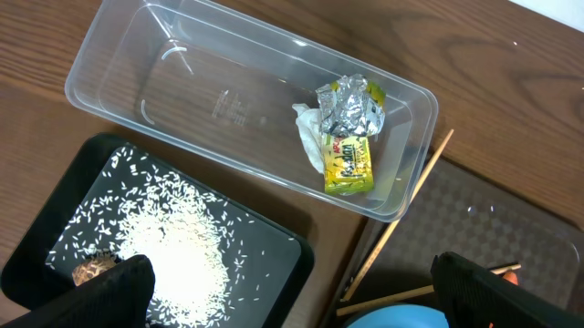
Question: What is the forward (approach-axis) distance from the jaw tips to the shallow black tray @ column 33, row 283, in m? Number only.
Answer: 0.153

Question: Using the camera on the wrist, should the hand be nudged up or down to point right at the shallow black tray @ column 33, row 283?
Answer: down

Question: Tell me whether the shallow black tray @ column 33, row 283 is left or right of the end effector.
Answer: left

